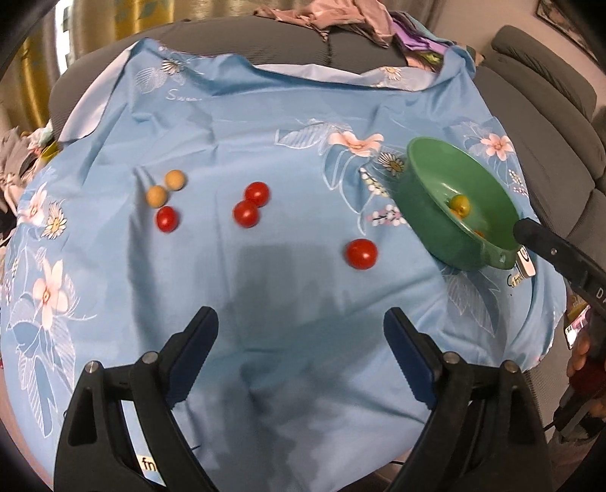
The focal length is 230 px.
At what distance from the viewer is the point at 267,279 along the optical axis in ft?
0.704

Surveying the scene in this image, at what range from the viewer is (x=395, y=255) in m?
0.231

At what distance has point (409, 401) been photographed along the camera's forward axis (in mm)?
161

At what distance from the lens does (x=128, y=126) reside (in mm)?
308

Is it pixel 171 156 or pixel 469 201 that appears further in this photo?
pixel 469 201

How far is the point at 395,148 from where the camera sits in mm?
386

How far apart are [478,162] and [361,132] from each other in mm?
218

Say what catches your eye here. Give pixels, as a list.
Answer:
- cloth (288,125)

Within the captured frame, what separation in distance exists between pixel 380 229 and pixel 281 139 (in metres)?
0.182

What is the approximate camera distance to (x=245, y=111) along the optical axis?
37.5 centimetres

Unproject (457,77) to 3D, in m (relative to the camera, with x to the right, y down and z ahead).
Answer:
(0.509, -0.563, 0.481)

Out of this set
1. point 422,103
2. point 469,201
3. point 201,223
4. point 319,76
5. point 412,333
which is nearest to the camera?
point 412,333

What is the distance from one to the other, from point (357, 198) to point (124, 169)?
0.306 meters

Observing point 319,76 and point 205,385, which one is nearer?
point 205,385

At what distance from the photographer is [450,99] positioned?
524 millimetres

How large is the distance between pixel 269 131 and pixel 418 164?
22.4 cm

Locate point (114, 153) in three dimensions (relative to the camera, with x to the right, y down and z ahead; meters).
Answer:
(-0.320, -0.158, 0.269)

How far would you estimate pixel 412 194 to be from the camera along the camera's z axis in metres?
0.232
